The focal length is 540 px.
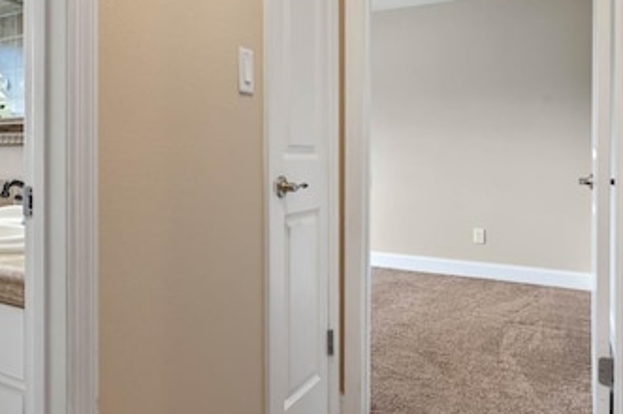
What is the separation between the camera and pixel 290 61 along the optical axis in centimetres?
169

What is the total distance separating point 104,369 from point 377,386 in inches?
69.0

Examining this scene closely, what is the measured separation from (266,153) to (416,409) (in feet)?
4.42

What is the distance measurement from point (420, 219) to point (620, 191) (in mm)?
3274

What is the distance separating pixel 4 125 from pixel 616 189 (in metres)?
2.04

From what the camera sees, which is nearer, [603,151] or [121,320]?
[121,320]

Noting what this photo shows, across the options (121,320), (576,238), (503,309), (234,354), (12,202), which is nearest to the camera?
(121,320)

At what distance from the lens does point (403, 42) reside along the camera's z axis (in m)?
5.03

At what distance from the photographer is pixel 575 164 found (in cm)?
464

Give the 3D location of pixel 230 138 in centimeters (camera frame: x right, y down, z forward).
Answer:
(-21, -18, 136)

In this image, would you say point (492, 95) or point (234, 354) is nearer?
point (234, 354)

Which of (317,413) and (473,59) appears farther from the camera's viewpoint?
(473,59)

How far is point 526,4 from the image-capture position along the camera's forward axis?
4.63 m

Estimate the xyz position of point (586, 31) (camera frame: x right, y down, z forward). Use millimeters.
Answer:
(2024, -1366, 4541)

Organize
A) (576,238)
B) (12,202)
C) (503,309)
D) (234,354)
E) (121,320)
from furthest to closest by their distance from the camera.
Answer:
(576,238)
(503,309)
(12,202)
(234,354)
(121,320)

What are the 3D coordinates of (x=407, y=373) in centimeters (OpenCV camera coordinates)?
(41, 76, 271)

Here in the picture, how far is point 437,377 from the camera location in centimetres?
269

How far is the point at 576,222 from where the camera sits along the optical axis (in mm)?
4653

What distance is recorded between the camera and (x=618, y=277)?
1856 mm

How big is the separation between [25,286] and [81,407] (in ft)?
0.80

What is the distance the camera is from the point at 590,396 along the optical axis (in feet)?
8.51

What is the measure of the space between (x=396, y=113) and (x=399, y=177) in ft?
1.91

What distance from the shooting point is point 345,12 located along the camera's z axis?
2008 mm
